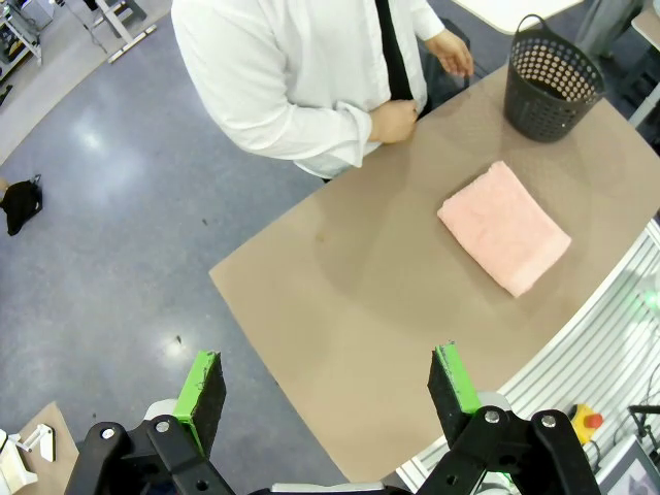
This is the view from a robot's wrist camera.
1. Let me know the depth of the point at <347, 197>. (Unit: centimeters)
85.2
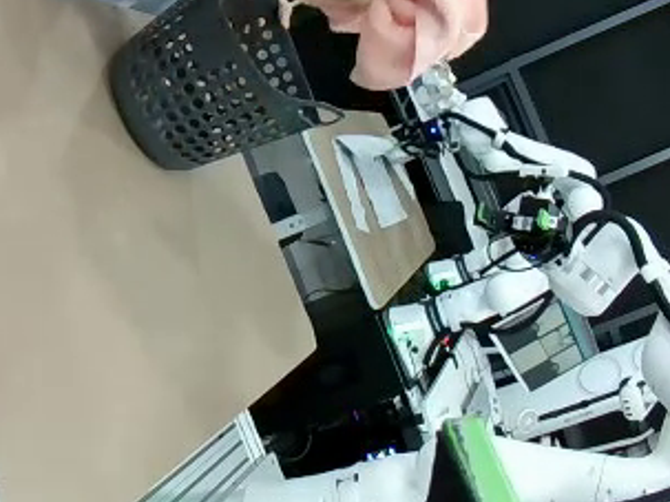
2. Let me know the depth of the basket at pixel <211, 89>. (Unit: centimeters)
92.5
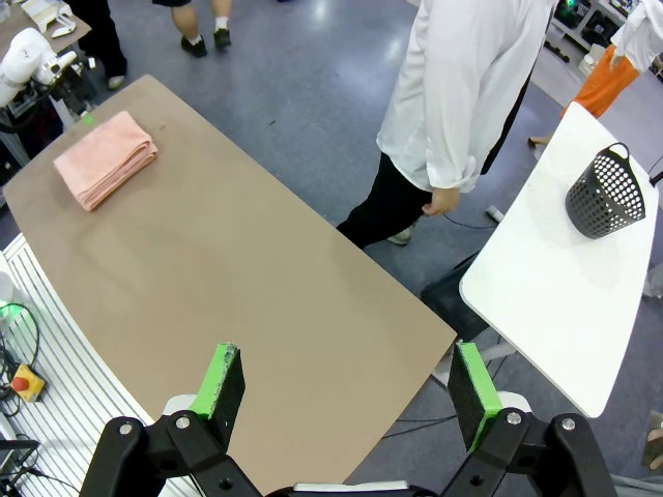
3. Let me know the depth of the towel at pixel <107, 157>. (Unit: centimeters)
80.3
